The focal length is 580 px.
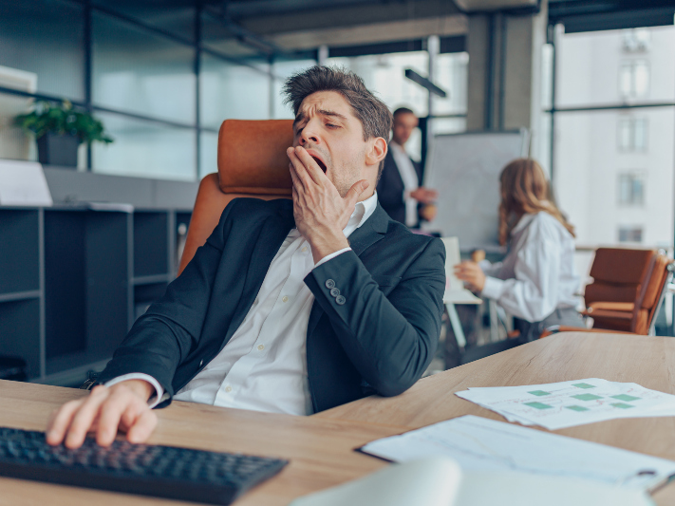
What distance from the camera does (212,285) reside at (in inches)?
53.1

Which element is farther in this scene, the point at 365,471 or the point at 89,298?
the point at 89,298

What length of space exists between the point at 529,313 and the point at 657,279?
54 cm

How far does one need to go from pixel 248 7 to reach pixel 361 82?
647cm

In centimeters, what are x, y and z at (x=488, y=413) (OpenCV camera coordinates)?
(22, 23, 84)

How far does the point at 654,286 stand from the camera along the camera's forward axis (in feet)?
7.86

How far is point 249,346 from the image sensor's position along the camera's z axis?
4.18ft

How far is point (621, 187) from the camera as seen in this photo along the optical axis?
13.3 meters

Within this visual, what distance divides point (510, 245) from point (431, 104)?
509 centimetres

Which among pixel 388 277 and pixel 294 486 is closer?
pixel 294 486

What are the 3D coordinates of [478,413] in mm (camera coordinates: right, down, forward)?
(204, 233, 840)

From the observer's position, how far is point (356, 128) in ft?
4.69

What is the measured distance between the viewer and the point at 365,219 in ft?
4.62

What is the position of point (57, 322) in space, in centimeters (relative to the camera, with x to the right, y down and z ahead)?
(-175, 43, 366)

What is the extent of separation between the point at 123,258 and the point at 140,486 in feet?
11.6

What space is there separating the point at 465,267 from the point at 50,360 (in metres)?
2.61

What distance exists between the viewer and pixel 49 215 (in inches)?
143

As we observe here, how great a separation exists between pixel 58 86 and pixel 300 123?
156 inches

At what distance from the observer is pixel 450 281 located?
251 cm

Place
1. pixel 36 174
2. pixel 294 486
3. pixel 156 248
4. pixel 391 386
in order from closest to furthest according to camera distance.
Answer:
pixel 294 486 → pixel 391 386 → pixel 36 174 → pixel 156 248

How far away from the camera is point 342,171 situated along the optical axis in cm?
140

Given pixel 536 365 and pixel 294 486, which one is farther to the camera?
pixel 536 365

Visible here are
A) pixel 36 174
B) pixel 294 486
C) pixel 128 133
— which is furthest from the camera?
pixel 128 133
